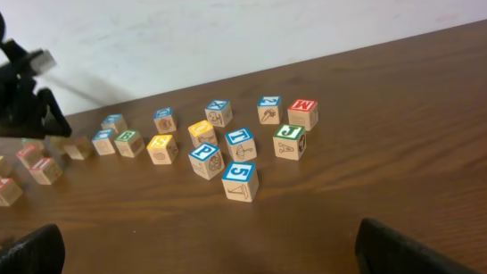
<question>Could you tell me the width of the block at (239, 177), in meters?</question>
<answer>0.039 m.</answer>
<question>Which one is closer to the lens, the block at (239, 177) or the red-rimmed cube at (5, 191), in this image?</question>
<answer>The block.</answer>
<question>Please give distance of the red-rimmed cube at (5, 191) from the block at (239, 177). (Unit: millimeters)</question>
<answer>344 mm.</answer>
